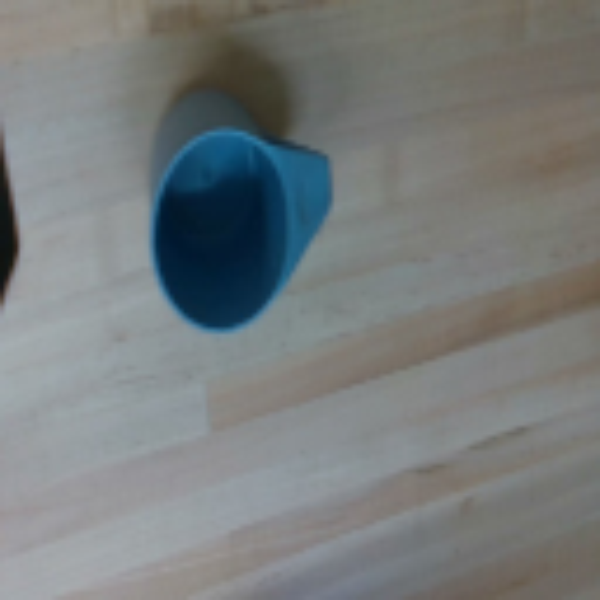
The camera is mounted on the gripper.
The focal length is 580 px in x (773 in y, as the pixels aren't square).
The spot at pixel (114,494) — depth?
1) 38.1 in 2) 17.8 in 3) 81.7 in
2
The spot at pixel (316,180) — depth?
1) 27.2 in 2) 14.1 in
2
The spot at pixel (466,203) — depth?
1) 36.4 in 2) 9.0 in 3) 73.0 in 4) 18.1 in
4
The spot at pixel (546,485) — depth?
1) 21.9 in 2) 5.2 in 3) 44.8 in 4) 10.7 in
1
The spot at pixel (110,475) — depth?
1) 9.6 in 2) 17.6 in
2
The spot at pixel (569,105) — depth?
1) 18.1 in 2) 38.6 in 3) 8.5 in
1
